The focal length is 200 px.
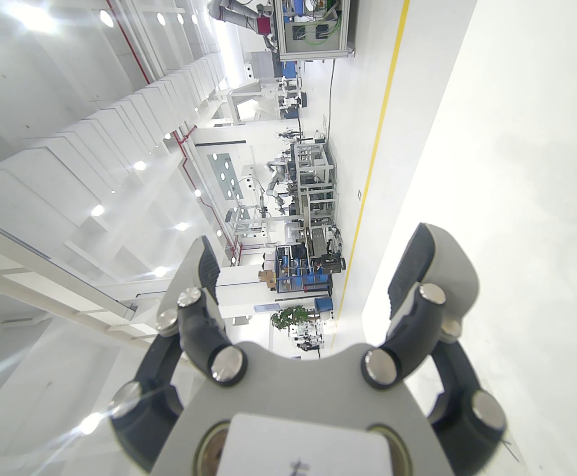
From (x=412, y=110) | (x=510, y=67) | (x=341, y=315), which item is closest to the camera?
(x=510, y=67)

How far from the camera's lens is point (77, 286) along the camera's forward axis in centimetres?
503.5

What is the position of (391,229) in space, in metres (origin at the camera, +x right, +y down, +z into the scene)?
(0.848, 0.067, 1.975)

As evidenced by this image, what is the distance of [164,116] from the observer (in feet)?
31.861

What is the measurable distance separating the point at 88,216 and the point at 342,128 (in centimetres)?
854.9

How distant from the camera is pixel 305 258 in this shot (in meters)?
6.064

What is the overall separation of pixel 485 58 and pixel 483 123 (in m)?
0.069

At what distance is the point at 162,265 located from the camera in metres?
9.589

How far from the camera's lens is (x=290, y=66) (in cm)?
1021.8

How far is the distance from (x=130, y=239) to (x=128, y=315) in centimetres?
395.2

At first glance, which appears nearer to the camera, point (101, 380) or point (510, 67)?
point (510, 67)

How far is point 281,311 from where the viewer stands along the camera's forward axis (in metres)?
6.810

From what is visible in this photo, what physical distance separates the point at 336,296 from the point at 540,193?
5.773 m

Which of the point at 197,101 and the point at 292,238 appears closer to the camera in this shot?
the point at 292,238

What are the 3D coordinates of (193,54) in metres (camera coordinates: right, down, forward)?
(-6.065, -9.079, 10.854)

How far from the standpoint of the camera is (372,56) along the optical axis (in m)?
2.031

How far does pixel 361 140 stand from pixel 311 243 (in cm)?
289.5

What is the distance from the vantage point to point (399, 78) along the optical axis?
1.600m

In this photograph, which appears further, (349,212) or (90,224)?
(90,224)

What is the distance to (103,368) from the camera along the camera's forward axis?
265.85 inches

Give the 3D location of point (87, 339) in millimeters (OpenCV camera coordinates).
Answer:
(-6820, 3648, 6260)

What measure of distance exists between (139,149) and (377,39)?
1042.7cm

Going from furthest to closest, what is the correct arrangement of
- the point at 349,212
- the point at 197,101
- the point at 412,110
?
the point at 197,101 → the point at 349,212 → the point at 412,110
